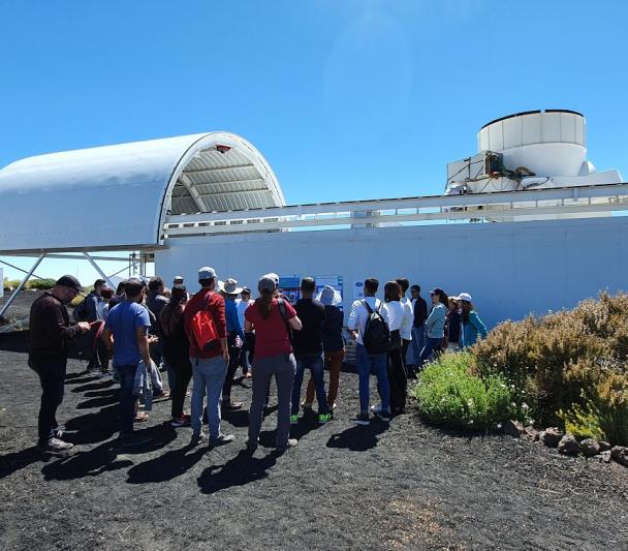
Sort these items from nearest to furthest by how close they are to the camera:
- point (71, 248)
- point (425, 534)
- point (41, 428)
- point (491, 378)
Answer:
point (425, 534)
point (41, 428)
point (491, 378)
point (71, 248)

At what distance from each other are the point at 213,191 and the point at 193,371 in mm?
16061

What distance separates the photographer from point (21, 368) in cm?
1125

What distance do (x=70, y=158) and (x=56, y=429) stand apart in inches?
595

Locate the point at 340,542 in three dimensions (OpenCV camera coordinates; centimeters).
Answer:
(18, 182, 352)

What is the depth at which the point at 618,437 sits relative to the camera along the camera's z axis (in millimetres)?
5445

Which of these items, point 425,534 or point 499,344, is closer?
point 425,534

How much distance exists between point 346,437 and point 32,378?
279 inches

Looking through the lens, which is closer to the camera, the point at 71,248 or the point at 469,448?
the point at 469,448

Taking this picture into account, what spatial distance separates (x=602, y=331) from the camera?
800 centimetres

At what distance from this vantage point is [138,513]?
3973 mm

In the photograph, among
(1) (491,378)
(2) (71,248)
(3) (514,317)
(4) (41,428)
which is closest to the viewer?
(4) (41,428)

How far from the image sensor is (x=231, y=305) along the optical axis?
24.0 feet

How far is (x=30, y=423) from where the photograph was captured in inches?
260

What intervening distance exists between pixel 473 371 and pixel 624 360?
223cm

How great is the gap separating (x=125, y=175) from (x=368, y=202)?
26.1 feet

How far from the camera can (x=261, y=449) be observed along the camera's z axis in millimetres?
5508

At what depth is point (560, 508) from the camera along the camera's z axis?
4.09 meters

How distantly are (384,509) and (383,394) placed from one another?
263 cm

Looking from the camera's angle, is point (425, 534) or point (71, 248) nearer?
point (425, 534)

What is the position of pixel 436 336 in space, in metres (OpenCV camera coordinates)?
(2.09, 1.04, 8.78)

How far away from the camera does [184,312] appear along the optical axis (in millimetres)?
5828

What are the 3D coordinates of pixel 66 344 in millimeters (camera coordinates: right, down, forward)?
(-2593, 725, 5383)
